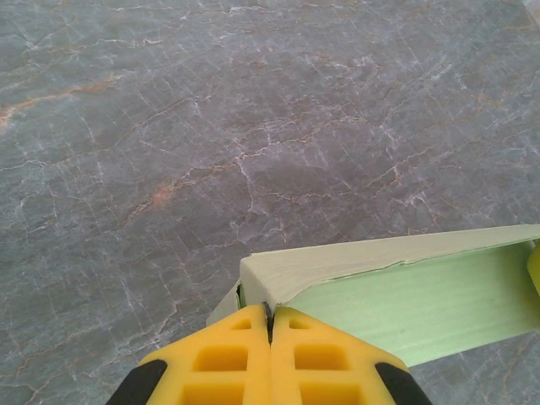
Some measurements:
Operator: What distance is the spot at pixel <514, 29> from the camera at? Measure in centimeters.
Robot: 46.2
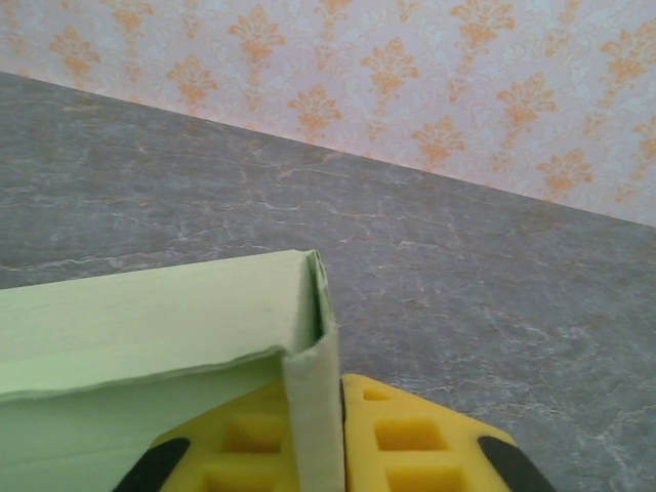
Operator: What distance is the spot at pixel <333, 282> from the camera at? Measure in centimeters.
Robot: 28.3
